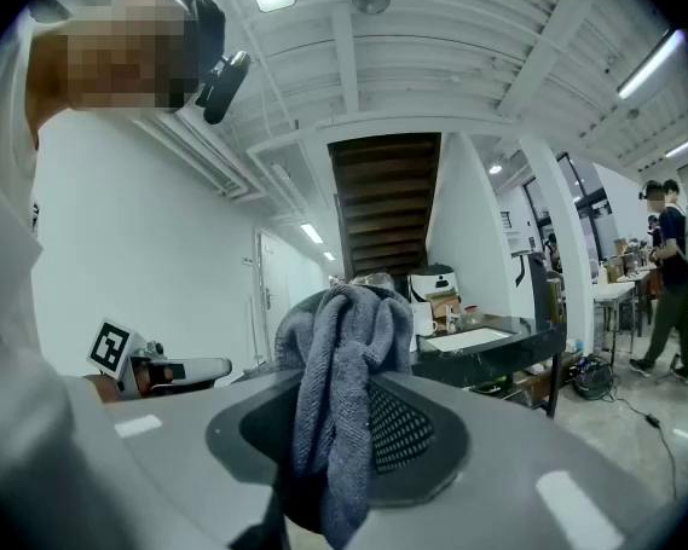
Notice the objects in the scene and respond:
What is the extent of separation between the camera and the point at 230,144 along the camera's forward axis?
1534 millimetres

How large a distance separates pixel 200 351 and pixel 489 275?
2.832 meters

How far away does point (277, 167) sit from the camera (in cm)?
175.9

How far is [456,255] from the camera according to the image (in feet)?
6.775

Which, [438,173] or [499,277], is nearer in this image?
[499,277]

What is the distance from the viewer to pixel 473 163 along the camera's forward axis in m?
1.414

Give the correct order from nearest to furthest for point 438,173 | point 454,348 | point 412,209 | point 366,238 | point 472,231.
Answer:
point 454,348, point 472,231, point 438,173, point 412,209, point 366,238

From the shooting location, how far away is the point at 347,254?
2.991 meters

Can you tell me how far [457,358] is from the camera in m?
0.634

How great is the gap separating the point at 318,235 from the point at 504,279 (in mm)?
3390

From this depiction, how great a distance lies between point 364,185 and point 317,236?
196.0 centimetres

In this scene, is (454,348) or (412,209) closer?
(454,348)

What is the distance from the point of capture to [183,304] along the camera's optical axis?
1.304 m

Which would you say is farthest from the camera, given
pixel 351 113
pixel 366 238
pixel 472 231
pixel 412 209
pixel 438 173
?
pixel 366 238

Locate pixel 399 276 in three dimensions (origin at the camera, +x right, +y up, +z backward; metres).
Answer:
(1.026, -0.020, -3.296)

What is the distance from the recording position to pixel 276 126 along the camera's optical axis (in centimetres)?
148.3

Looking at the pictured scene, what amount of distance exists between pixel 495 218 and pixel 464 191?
1.682ft

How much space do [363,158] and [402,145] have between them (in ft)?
1.518

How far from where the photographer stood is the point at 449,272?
78.82 inches

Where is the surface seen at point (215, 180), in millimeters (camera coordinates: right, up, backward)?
(-1402, 1045, -1646)

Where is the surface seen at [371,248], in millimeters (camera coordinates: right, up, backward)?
(468, 451, -3050)

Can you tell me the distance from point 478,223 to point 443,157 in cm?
100.7
